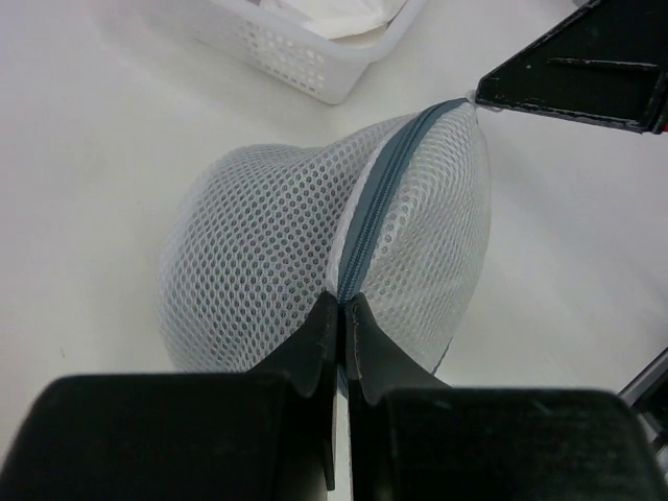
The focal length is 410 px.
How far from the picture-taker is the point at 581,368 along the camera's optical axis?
36.7cm

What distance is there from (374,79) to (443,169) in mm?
337

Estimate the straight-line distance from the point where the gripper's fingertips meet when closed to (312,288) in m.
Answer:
0.013

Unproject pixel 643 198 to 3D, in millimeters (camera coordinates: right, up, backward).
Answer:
(346, 60, -458)

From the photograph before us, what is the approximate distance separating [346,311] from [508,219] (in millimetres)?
344

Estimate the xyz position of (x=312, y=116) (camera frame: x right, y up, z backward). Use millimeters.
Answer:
(-28, 142, -430)

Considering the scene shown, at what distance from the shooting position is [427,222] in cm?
16.4

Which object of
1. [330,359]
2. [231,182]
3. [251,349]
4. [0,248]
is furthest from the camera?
[0,248]

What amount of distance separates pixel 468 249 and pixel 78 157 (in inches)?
14.06

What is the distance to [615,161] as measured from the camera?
47.4cm

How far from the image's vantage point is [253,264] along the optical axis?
0.163 metres

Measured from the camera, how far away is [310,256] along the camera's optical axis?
0.157 metres

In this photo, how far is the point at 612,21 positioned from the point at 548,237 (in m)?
0.275

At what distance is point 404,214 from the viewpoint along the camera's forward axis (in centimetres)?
15.2

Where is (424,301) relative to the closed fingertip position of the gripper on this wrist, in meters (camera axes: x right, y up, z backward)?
(0.036, -0.002, -0.027)

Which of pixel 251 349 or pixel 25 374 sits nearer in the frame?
pixel 251 349

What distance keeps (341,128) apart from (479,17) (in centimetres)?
28.4

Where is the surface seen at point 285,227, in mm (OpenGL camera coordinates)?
(-21, 10, -162)

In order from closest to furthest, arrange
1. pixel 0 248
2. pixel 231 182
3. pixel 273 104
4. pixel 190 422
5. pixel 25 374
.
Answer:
pixel 190 422
pixel 231 182
pixel 25 374
pixel 0 248
pixel 273 104

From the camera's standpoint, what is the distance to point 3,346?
301mm

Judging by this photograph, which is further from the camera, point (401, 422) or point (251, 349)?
point (251, 349)

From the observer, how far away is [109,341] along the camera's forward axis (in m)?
0.313

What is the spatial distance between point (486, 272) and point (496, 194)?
92mm

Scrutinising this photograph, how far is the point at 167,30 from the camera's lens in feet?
1.458

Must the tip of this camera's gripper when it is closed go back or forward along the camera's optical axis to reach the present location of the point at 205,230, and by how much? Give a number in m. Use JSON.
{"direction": "forward", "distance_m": 0.028}

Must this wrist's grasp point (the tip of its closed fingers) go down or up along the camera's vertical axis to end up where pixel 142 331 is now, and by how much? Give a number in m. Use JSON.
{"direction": "down", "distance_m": 0.044}

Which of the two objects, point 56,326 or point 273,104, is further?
point 273,104
